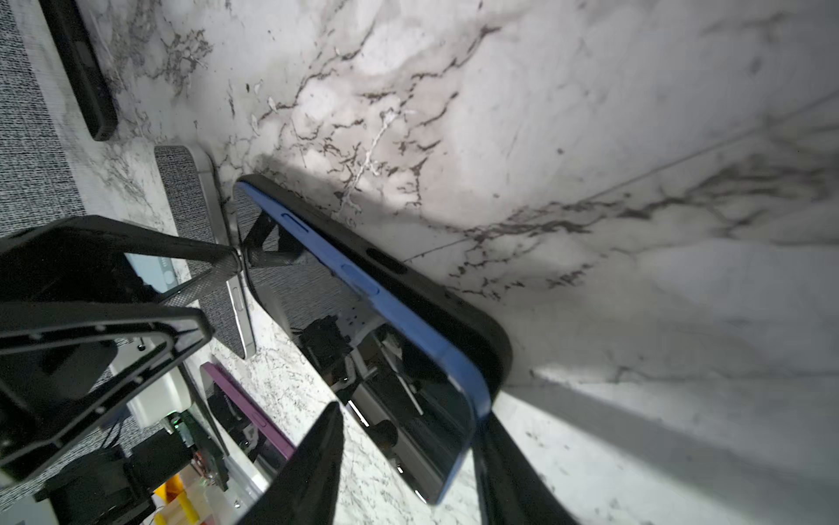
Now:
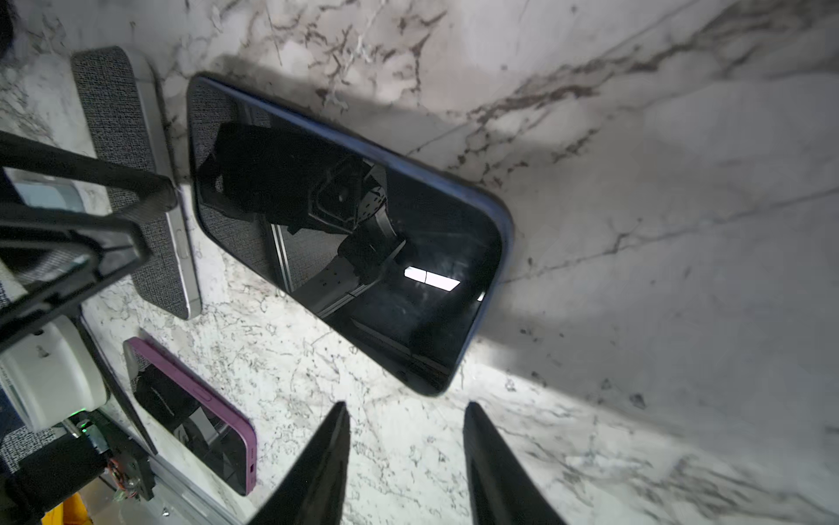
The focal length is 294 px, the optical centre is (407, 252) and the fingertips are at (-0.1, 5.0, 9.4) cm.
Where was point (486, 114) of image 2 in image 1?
[481, 234]
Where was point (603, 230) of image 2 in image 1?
[603, 360]
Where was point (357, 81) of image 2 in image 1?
[367, 188]
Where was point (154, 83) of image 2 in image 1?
[212, 170]
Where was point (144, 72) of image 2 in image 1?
[203, 163]
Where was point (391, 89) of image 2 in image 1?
[396, 199]
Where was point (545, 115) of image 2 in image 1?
[538, 243]
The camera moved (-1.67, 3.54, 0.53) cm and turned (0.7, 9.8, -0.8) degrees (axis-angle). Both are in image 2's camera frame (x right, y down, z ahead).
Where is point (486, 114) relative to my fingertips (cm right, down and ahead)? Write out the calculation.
Same point in image 1: (481, 234)
Lens distortion: small
Without the rotation = (481, 234) rotated by (-0.7, -9.8, 0.8) degrees = (429, 239)
Disparity in y = 239 - 114 = 125 px
Pixels from centre = 239 - 252 = -13 px
Depth = (focal length · move down - pixels from centre · move ahead) / disparity = (294 · 3.54 - (-13) · 0.53) / 125 = (1040.76 - (-6.89)) / 125 = 1047.65 / 125 = 8.4 cm
Right of the camera ≈ 2.2 cm
Down from the camera ≈ -3.7 cm
From the fingertips = (right, down, depth) - fingertips = (2.2, -3.7, 8.4) - (-0.1, 5.0, 9.4) = (2.3, -8.7, -1.0) cm
If I closed now, would that point be between the fingertips? no
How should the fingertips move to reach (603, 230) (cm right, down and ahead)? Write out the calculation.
Same point in image 1: (603, 360)
Lens distortion: small
Without the rotation = (603, 360) rotated by (-0.7, -9.8, 0.8) degrees = (537, 356)
Disparity in y = 356 - 230 = 126 px
Pixels from centre = 356 - 252 = 104 px
Depth = (focal length · move down - pixels from centre · move ahead) / disparity = (294 · 3.54 - 104 · 0.53) / 126 = (1040.76 - 55.12) / 126 = 985.64 / 126 = 7.8 cm
Right of the camera = (x - centre x) · depth / focal length = (603 - 407) · 7.8 / 294 = 5.2 cm
Down from the camera = (y - centre y) · depth / focal length = (230 - 252) · 7.8 / 294 = -0.6 cm
From the fingertips = (right, down, depth) - fingertips = (5.2, -0.6, 7.8) - (-0.1, 5.0, 9.4) = (5.3, -5.6, -1.6) cm
If I closed now, would that point be between the fingertips? no
